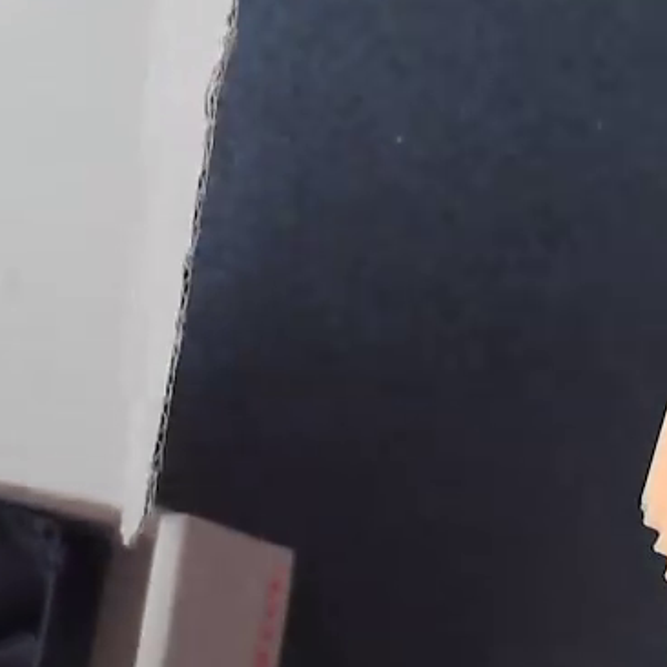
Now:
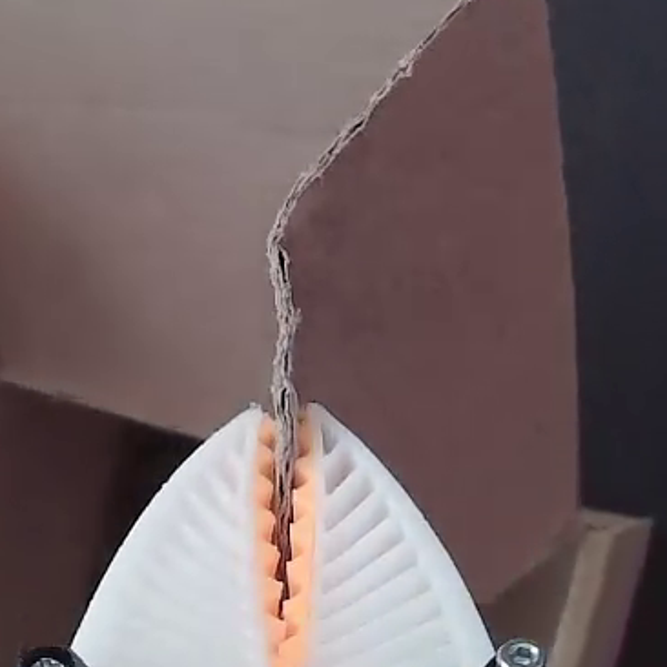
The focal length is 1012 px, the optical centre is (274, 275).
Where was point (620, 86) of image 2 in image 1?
[254, 143]
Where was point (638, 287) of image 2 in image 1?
[265, 322]
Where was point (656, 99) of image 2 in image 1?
[287, 151]
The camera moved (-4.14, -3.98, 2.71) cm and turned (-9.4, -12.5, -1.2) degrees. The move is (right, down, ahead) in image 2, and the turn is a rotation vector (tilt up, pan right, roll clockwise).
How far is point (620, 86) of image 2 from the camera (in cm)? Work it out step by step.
Match in image 1: (254, 143)
Lens distortion: too large to triangulate
Depth ~ 29.7 cm
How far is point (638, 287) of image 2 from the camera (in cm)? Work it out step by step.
Match in image 1: (265, 322)
Lens distortion: too large to triangulate
Depth ~ 28.0 cm
